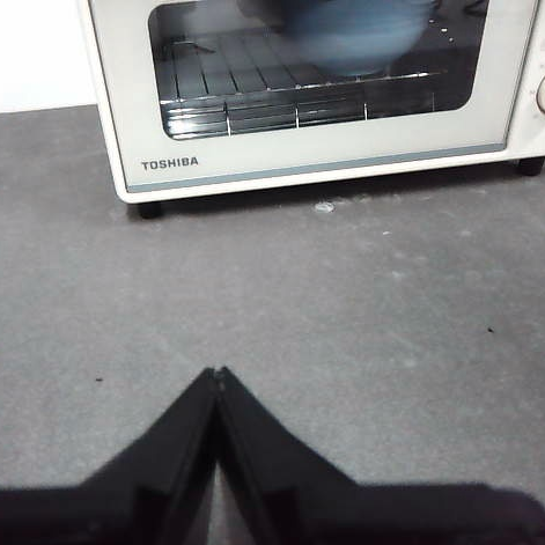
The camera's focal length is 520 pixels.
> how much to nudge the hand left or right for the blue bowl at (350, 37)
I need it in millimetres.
91 mm to the right
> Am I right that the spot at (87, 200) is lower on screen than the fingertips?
nope
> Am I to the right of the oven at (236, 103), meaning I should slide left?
nope
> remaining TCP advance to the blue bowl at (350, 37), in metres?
about 0.294 m
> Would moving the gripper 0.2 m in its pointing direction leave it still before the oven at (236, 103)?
yep
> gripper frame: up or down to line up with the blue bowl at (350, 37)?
up
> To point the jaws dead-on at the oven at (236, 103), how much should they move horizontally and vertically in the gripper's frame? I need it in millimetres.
14 mm to the right, 57 mm up
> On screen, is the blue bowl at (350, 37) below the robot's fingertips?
nope
